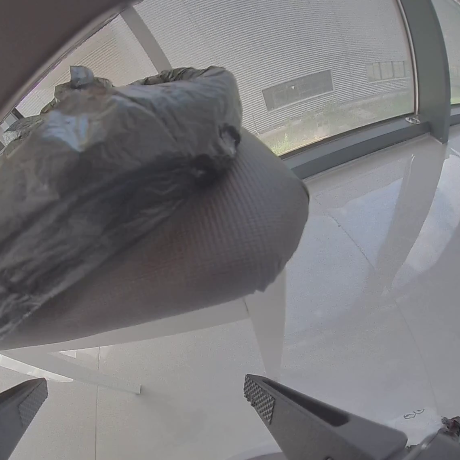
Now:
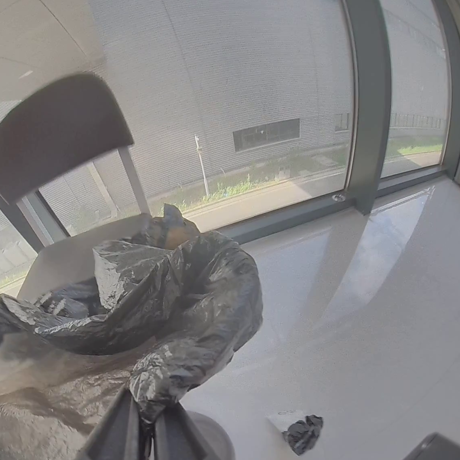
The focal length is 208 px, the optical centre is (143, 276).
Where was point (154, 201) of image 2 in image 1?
hidden
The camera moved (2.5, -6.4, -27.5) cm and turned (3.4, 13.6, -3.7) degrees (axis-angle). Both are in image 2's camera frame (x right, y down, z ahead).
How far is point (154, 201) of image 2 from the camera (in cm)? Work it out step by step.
In image 1: hidden, so can't triangulate
Depth ~ 85.0 cm
